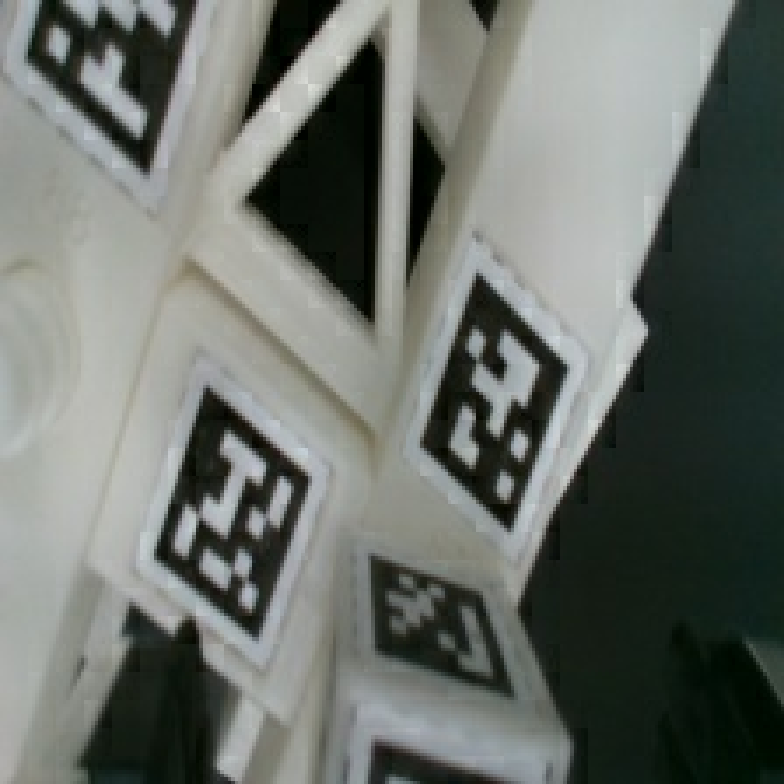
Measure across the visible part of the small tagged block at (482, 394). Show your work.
Real size ≈ 2.8 cm
Endpoints: (424, 374), (566, 424)
Size in pixels = √((566 - 424)² + (424 - 374)²) = 151 px
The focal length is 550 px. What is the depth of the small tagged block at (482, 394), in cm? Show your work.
Distance from the camera = focal length × real size / size in pixels = 550 × 2.8 / 151 = 10.2 cm
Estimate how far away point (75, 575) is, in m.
0.099
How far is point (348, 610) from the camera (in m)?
0.083
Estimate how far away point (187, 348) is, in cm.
9.7
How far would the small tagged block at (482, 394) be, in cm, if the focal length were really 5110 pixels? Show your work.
Distance from the camera = focal length × real size / size in pixels = 5110 × 2.8 / 151 = 94.8 cm
